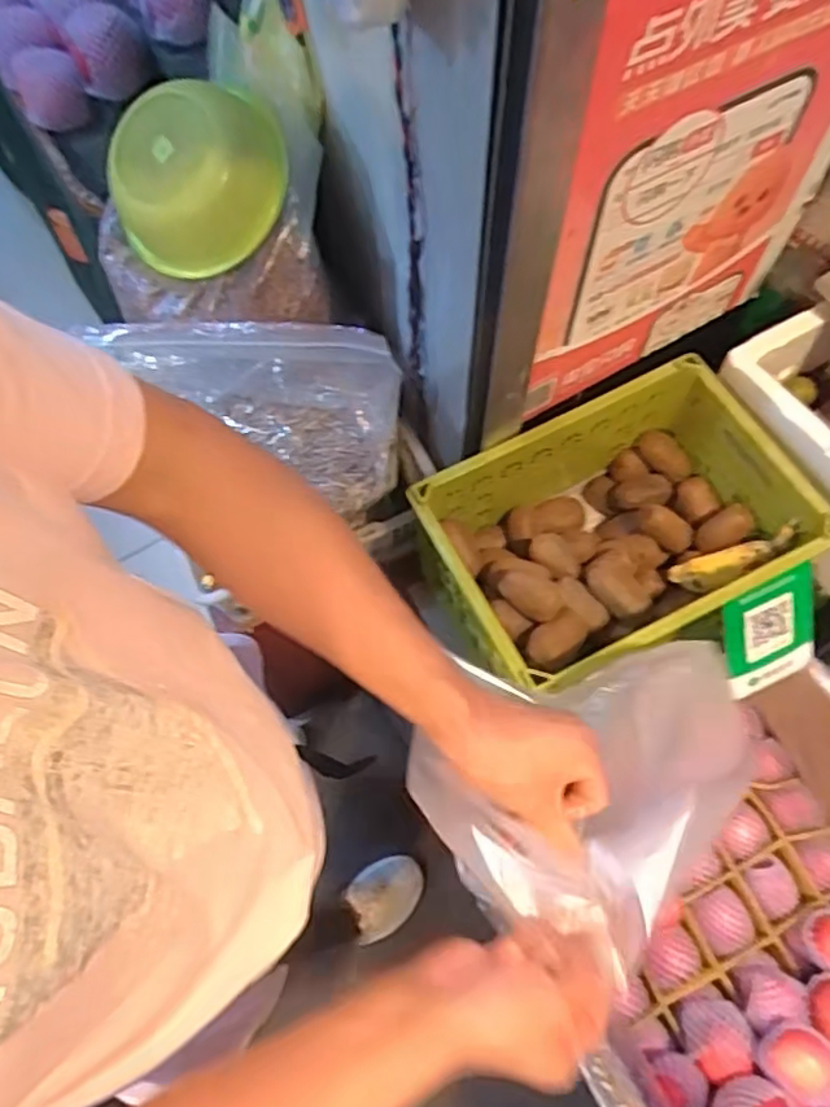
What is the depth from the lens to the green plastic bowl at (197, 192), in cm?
81.7
